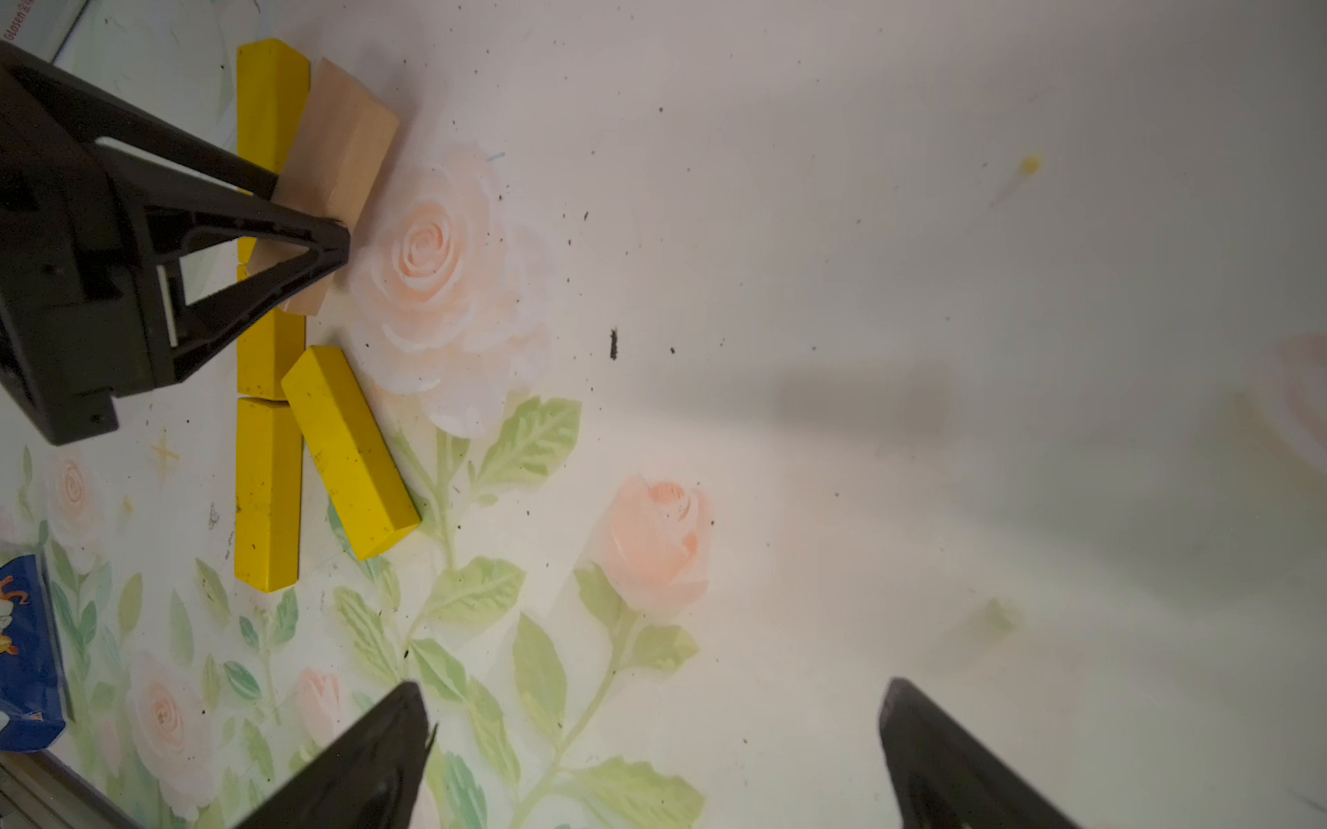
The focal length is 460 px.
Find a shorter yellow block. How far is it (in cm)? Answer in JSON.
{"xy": [366, 488], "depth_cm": 20.7}
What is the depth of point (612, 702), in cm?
18.5
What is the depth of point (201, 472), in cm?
28.5
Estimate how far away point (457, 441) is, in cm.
20.6
